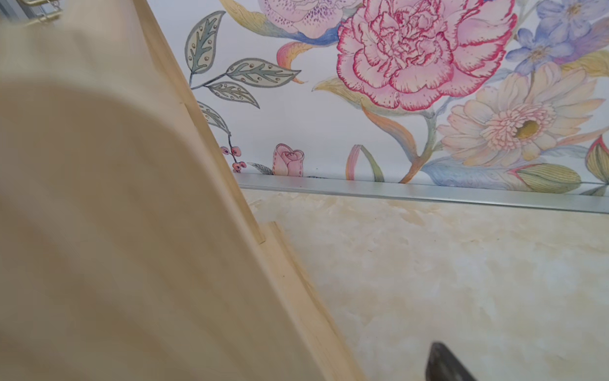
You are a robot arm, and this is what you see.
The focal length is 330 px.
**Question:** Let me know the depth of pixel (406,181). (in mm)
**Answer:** Roughly 412 mm from the viewpoint.

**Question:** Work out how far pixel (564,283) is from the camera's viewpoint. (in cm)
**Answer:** Roughly 28.0 cm from the viewpoint.

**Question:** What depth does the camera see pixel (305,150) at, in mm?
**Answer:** Around 430 mm.

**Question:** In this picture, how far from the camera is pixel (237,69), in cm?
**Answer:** About 37.8 cm from the camera.

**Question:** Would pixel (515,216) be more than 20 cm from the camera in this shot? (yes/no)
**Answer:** yes

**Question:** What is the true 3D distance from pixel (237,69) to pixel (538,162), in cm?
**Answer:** I get 34.5 cm.

